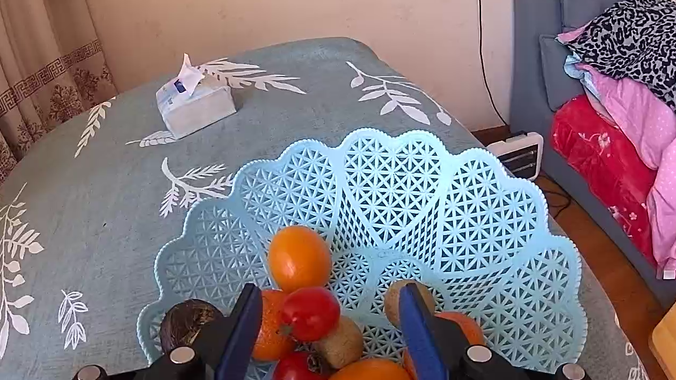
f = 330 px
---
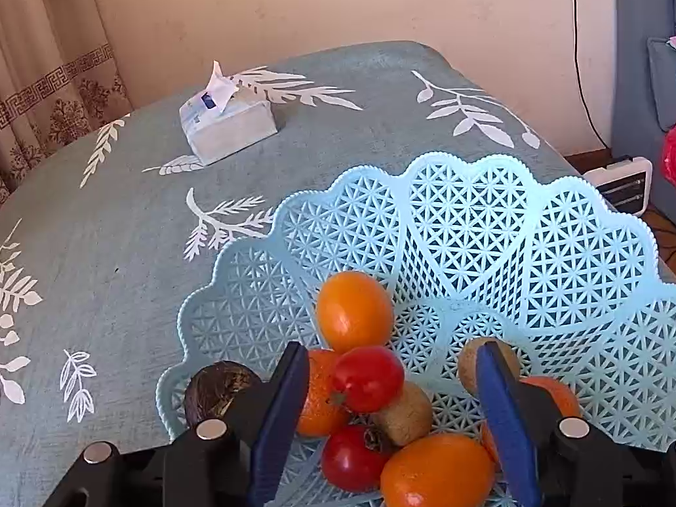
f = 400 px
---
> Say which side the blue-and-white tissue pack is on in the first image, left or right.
left
